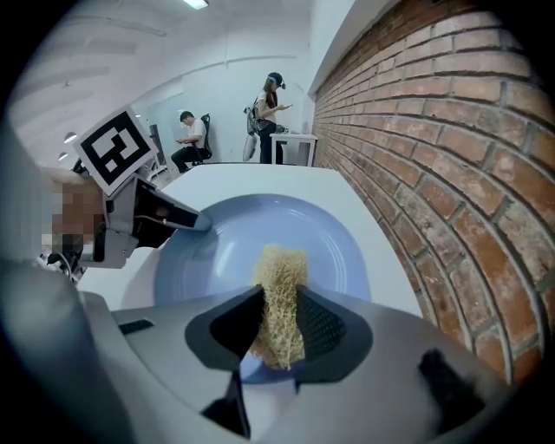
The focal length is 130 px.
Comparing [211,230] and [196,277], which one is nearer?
[196,277]

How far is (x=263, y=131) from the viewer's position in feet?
5.073

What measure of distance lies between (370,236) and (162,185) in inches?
139.46

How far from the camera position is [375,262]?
16.9cm

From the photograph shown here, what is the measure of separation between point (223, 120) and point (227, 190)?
9.394ft

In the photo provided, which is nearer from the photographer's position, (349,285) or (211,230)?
(349,285)

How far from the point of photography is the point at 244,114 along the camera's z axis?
2.022m

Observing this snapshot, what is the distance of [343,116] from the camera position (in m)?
0.642

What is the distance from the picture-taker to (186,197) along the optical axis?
29.4 centimetres

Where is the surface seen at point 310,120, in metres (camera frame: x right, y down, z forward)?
(0.533, -1.795, 1.928)

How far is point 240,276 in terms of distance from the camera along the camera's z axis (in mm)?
152

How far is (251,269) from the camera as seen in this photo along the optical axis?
16.0 centimetres

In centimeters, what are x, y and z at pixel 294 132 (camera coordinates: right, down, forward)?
(23.2, -143.2, 181.5)

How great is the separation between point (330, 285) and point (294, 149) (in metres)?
2.711

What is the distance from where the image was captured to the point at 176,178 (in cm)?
250.2

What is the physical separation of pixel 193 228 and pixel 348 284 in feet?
0.689

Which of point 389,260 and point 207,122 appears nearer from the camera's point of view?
point 389,260

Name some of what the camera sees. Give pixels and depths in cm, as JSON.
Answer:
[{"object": "sponge", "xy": [280, 291], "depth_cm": 9.6}]
